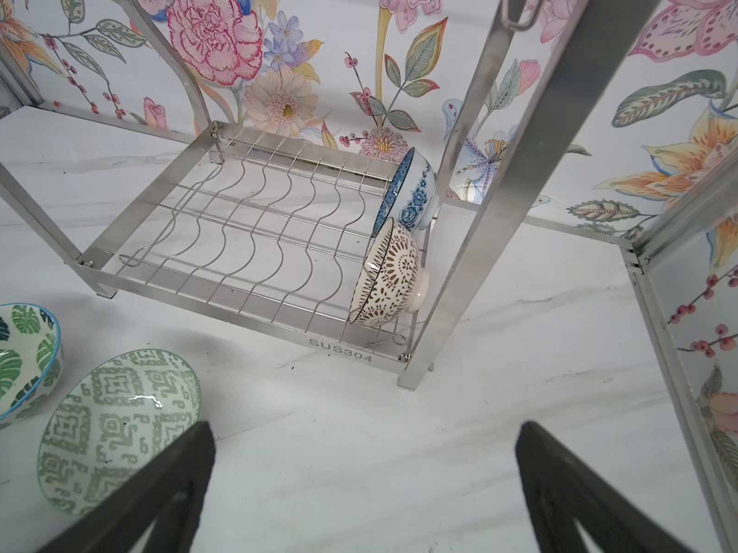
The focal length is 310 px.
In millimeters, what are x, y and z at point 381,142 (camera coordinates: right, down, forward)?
(21, -219, 528)

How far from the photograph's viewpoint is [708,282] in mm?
441

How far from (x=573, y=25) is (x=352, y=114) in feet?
1.486

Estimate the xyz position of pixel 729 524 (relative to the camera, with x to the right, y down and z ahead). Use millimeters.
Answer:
(374, 240, 341)

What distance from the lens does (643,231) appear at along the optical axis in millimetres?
529

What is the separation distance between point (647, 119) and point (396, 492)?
20.97 inches

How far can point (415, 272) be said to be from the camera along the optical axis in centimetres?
29.7

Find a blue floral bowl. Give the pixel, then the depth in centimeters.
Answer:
(412,196), 34.8 centimeters

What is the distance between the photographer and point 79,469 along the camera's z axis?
0.259 m

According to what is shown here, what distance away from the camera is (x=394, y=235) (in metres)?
0.287

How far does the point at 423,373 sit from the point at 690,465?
0.298 m

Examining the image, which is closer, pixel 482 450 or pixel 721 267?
pixel 482 450

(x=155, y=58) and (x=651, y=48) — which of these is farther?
(x=155, y=58)

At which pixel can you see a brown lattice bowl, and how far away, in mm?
(389, 273), 278 mm

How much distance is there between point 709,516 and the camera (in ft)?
1.035

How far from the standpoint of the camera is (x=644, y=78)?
38.1 cm

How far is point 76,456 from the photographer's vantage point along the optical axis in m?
0.262

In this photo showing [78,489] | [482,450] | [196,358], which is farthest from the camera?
[196,358]

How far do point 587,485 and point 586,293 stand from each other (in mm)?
460
